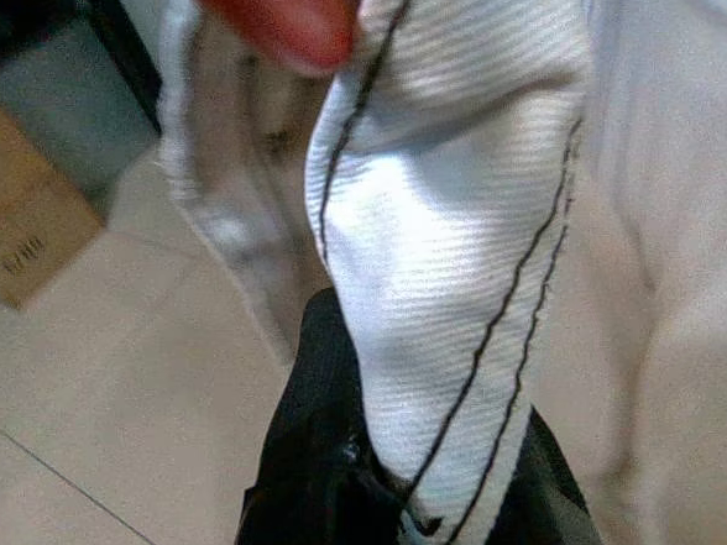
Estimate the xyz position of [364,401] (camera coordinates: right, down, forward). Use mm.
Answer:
(0, 16, 62)

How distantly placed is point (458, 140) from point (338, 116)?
15mm

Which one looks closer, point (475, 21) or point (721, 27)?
point (475, 21)

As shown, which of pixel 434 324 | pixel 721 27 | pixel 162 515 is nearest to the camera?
pixel 434 324

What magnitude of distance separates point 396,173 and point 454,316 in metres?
0.02

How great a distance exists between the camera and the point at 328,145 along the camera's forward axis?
0.06 m

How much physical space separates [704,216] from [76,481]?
1.04 meters

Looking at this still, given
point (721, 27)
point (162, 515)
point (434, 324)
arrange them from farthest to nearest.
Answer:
point (162, 515) → point (721, 27) → point (434, 324)

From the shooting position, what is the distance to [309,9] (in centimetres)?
6.2

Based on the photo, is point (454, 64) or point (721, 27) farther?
point (721, 27)

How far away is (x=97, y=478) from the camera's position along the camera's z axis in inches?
35.64

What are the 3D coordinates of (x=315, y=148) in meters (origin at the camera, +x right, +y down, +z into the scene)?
(-0.006, -0.016, 0.063)

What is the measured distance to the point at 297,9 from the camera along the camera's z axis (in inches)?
2.43

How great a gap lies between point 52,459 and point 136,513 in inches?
9.30

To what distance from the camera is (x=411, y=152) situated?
60 millimetres

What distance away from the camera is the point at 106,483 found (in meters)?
0.90

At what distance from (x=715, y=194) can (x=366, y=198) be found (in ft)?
1.21

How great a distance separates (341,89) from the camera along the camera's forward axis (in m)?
0.06

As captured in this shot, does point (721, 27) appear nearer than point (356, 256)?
No

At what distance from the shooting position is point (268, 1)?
62 mm

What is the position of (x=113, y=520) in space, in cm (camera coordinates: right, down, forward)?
(-43.4, 43.1, 85.4)

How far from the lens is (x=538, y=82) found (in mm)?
59

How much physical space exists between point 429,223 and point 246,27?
0.119ft
